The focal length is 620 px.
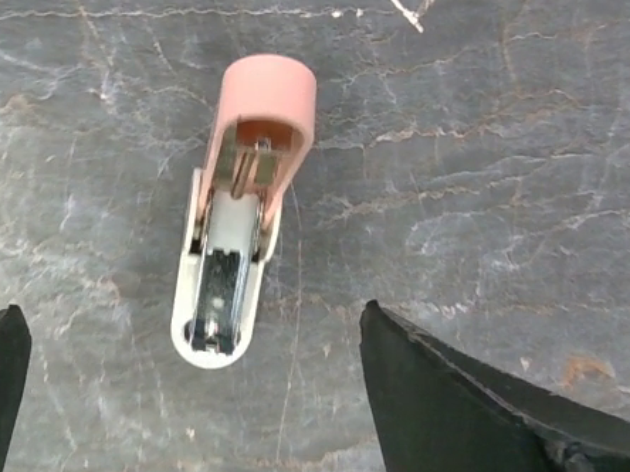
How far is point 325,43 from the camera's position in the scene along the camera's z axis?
200mm

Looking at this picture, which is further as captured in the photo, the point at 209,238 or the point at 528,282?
the point at 528,282

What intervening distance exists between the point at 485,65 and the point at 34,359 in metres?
0.180

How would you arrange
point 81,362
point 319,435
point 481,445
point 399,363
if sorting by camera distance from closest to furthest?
point 481,445 < point 399,363 < point 81,362 < point 319,435

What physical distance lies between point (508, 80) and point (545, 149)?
0.027m

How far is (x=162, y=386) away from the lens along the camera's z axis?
210 millimetres

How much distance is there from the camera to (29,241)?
19.1 centimetres

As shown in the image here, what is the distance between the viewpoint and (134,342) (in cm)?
20.5

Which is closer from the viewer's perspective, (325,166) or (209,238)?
(209,238)

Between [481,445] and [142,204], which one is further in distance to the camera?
[142,204]

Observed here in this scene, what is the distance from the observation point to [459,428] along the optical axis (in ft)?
0.326

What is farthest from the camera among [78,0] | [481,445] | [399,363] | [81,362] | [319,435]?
[319,435]

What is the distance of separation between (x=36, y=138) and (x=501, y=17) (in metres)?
0.154

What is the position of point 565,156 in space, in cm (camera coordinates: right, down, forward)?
(8.2, -2.6, 22.4)

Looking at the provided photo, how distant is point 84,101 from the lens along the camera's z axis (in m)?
0.188

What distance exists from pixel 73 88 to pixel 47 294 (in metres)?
0.069

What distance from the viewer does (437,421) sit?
108 millimetres

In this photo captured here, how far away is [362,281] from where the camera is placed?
0.714 feet

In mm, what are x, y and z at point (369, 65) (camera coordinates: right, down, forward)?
(16, -55, 205)

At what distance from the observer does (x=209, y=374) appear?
21.3 centimetres

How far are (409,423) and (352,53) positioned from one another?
0.410ft

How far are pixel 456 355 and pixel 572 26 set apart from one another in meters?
0.144

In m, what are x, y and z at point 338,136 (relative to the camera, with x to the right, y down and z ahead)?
(0.007, -0.032, 0.207)
